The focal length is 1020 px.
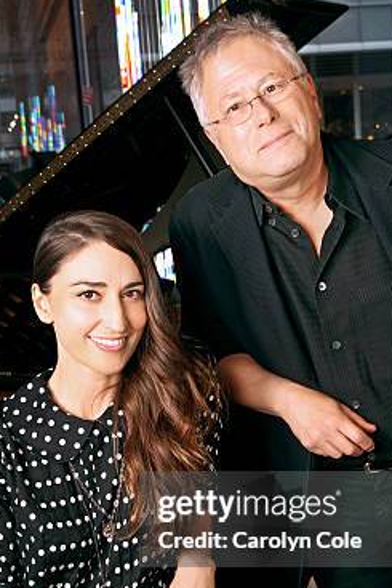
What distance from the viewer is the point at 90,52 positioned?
11.9 metres

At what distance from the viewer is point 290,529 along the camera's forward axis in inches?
76.9

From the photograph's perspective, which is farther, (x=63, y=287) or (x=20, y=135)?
(x=20, y=135)

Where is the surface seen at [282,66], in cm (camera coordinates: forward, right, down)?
(176, 15, -39)

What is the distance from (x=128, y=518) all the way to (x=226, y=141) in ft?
2.18

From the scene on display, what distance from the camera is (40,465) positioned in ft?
5.54

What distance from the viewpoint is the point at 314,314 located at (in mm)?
1849

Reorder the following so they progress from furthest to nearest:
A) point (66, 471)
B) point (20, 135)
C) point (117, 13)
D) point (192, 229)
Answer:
point (20, 135), point (117, 13), point (192, 229), point (66, 471)

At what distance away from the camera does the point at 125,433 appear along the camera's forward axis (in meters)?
1.73

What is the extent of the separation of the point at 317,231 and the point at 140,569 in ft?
2.22

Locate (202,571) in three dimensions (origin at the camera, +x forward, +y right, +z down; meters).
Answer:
(1.75, 0.01, 0.48)

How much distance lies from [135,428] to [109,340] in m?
0.16

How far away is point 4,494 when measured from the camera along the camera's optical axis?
1659 millimetres

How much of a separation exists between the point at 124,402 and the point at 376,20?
12.6 metres

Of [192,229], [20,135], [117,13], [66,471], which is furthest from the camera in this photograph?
[20,135]

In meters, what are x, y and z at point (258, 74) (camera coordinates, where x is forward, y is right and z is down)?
(1.75, 0.11, -0.37)

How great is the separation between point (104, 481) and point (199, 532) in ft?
0.69

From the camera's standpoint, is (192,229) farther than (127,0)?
No

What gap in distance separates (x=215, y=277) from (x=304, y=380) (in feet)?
0.87

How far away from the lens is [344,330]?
5.96 ft

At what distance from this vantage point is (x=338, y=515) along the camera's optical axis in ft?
6.15

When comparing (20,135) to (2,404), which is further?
(20,135)

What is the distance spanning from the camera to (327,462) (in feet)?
6.13
